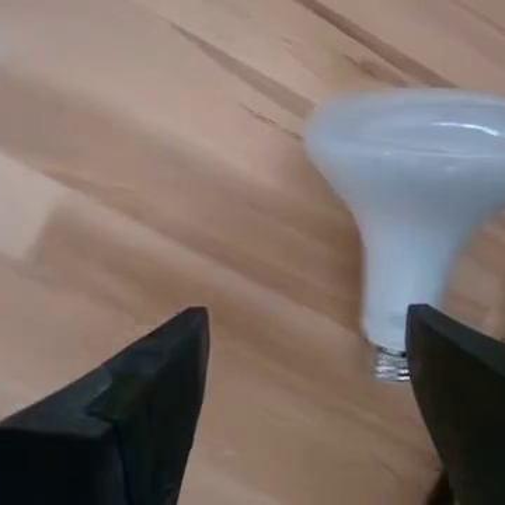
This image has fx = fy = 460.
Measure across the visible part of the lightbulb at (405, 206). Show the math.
Actual size ~ 8.1 cm
Endpoints: (304, 133), (462, 247)
Size in the image = sqrt((462 - 304)**2 + (247 - 133)**2) = 195 px
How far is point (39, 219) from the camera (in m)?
0.202
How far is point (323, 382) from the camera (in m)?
0.214
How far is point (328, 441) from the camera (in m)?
0.215
